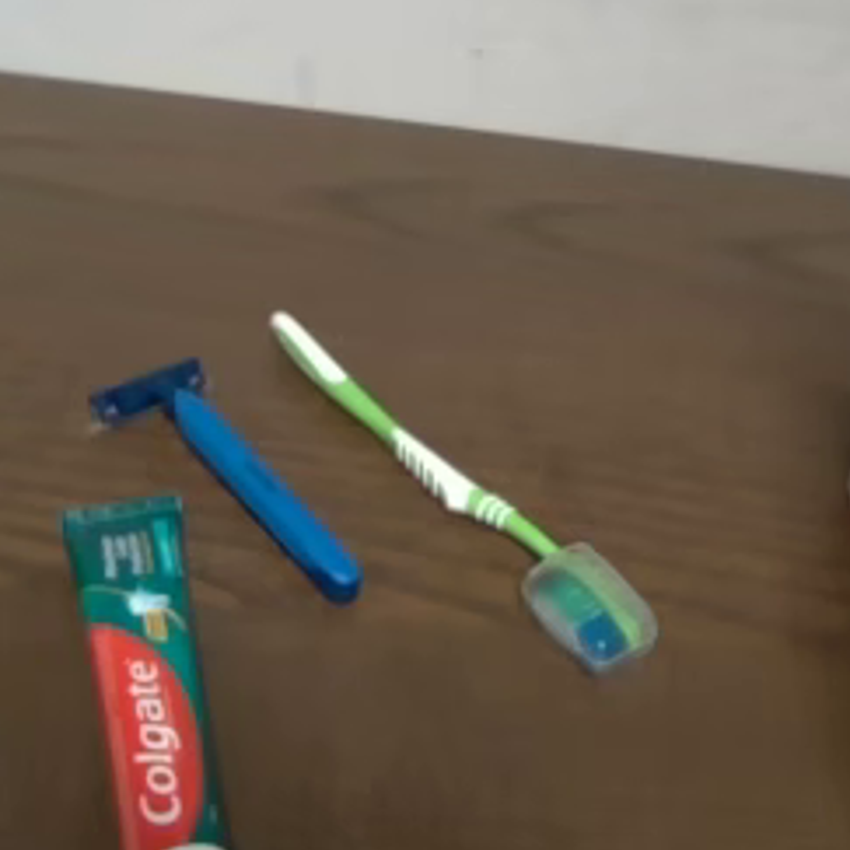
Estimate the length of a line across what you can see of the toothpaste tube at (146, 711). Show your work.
Physical span ~ 2.3 cm
Edges: (101, 718), (205, 703)
Apparent span = sqrt((205 - 101)**2 + (718 - 703)**2) = 105 px
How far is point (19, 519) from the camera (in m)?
0.332
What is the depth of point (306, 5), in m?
0.586
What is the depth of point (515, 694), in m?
0.306
